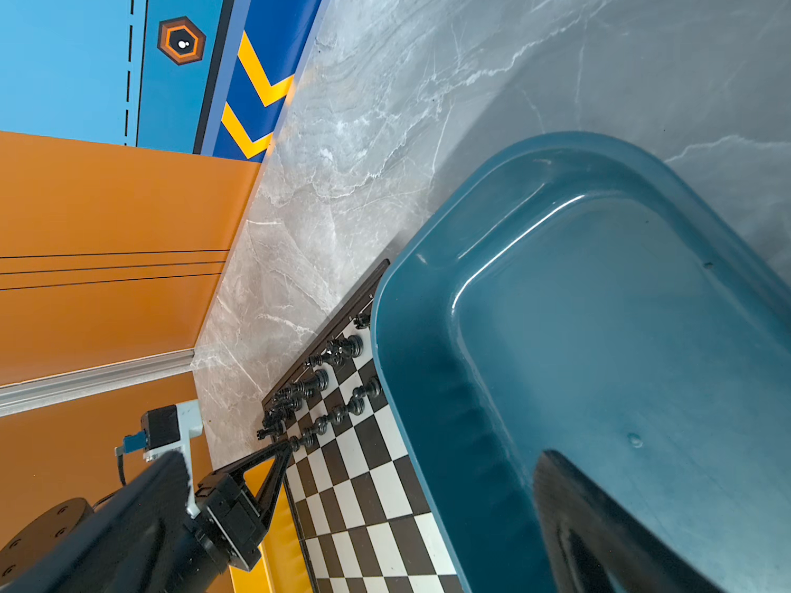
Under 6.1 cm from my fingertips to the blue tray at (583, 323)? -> No
